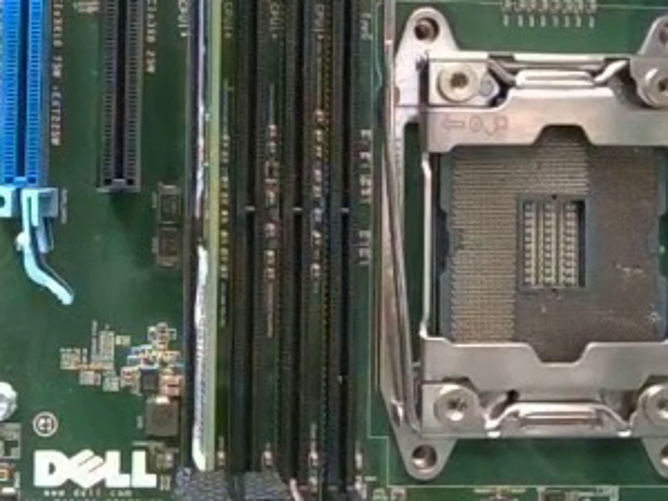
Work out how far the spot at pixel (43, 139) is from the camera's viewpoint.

approx. 180 millimetres

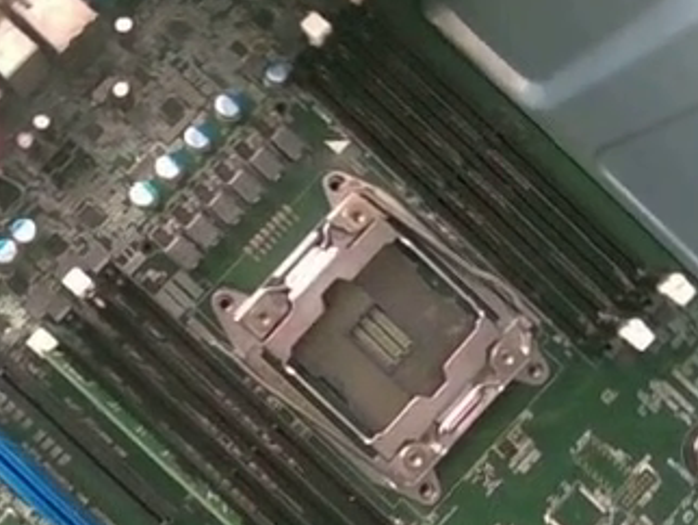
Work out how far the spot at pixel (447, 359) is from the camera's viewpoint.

approx. 296 millimetres

